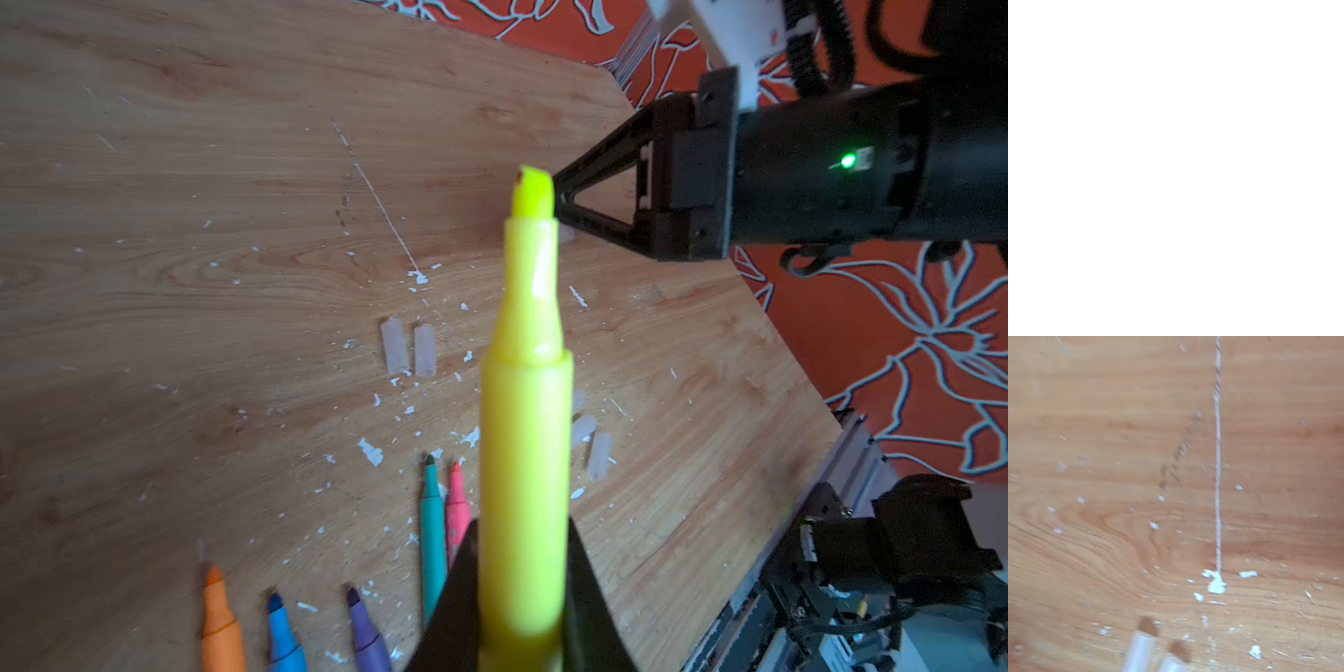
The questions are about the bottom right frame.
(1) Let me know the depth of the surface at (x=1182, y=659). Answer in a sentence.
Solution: Seen from the camera, the surface at (x=1182, y=659) lies at a depth of 22.9 cm.
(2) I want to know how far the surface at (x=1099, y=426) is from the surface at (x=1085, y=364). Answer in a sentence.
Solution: The straight-line distance between the surface at (x=1099, y=426) and the surface at (x=1085, y=364) is 5.7 cm.
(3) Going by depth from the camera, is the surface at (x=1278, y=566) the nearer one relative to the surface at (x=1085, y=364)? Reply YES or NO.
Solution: YES
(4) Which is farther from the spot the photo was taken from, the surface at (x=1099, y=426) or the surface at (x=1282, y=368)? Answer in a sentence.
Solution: Between the surface at (x=1099, y=426) and the surface at (x=1282, y=368), the greater distance from the camera belongs to the surface at (x=1099, y=426).
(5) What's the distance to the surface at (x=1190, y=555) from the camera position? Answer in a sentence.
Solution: From the viewpoint of this photo, the surface at (x=1190, y=555) is 24.4 cm away.
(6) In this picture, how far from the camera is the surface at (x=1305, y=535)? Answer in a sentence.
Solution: Measured from the camera, the surface at (x=1305, y=535) is 22.2 cm away.
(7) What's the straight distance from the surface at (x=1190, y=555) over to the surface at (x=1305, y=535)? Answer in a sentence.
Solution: The segment joining the surface at (x=1190, y=555) and the surface at (x=1305, y=535) has a length of 7.4 cm.
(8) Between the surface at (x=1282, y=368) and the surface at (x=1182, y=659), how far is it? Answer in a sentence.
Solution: Measured in 3D, the distance from the surface at (x=1182, y=659) to the surface at (x=1282, y=368) is 19.1 cm.
